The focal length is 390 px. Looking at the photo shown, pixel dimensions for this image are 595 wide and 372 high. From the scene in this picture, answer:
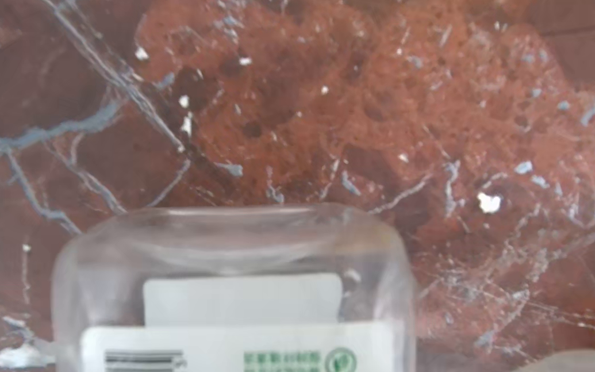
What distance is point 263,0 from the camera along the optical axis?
104mm

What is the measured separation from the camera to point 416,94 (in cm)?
11.2

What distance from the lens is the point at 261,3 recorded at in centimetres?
10.4

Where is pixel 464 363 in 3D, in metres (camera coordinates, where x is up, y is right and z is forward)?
(-0.049, 0.048, 0.118)

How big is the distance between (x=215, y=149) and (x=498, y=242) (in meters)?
0.083

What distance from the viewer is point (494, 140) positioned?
0.116 metres

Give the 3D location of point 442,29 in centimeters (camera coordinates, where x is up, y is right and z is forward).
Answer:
(3.8, 3.7, 11.2)

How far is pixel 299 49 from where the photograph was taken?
0.348ft

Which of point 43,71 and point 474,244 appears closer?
point 43,71

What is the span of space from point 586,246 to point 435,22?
0.241 feet

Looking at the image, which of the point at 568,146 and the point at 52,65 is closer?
the point at 52,65

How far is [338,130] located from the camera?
10.9 centimetres

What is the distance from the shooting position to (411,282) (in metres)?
0.114

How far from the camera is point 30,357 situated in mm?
97

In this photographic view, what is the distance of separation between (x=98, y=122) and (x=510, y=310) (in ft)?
0.413

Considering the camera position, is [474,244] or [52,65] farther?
[474,244]
